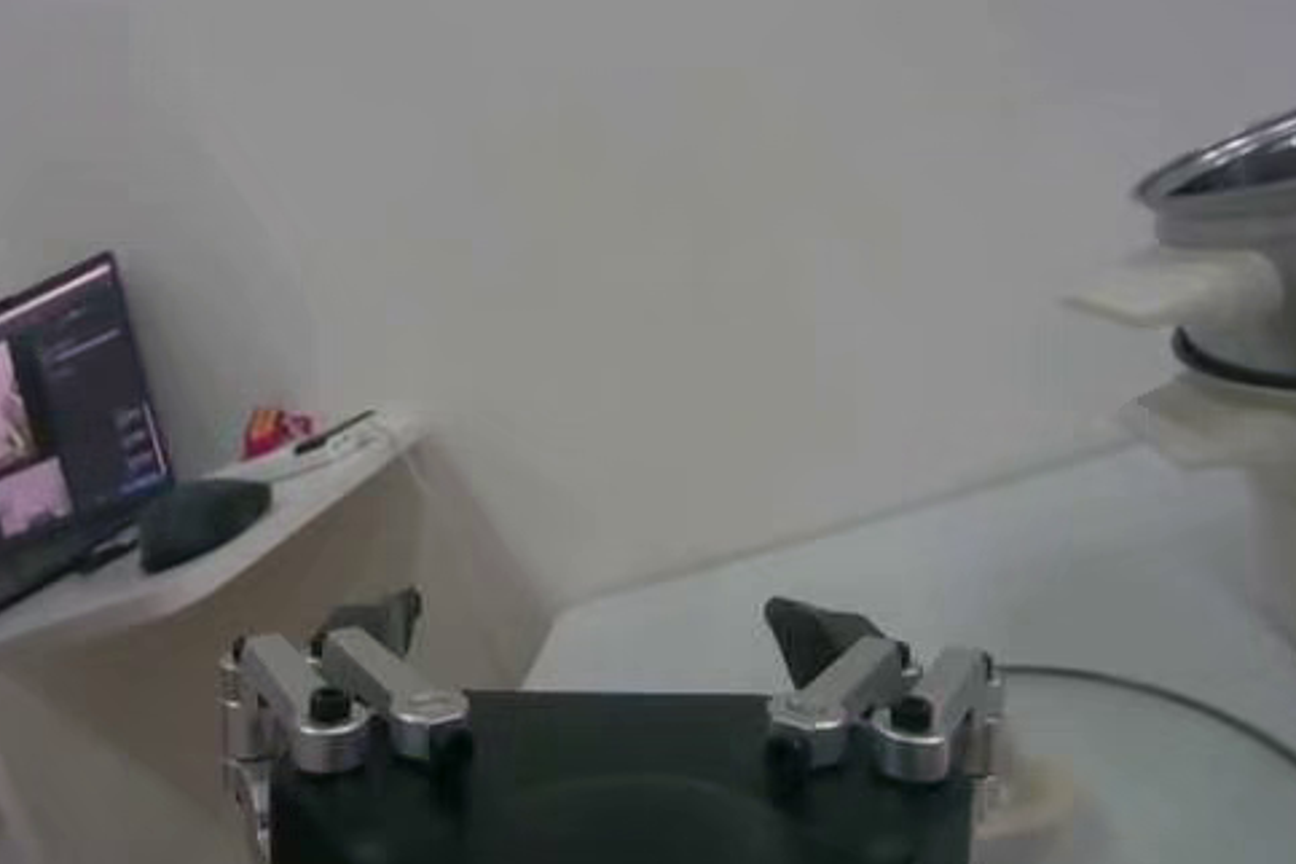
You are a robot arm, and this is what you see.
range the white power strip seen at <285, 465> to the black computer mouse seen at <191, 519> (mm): 173
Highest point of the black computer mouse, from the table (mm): 242
